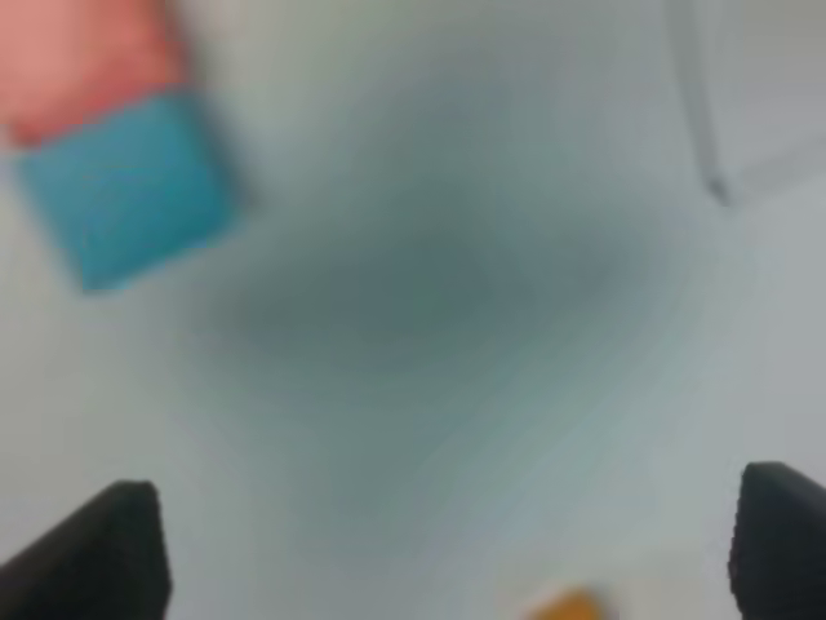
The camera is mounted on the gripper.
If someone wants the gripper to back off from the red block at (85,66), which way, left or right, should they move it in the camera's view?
Right
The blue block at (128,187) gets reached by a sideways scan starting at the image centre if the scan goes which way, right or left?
Left
